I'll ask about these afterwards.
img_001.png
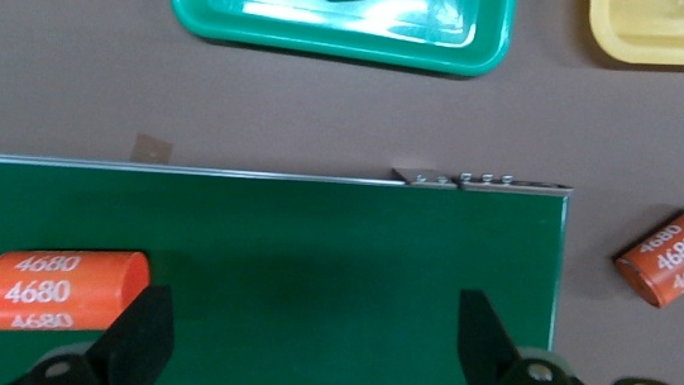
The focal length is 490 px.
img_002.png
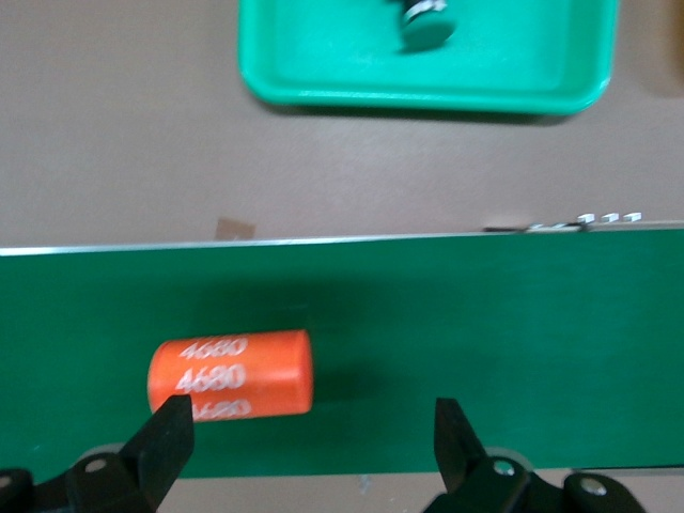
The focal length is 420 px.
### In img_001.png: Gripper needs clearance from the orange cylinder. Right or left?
Right.

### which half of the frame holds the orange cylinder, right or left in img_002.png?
Left.

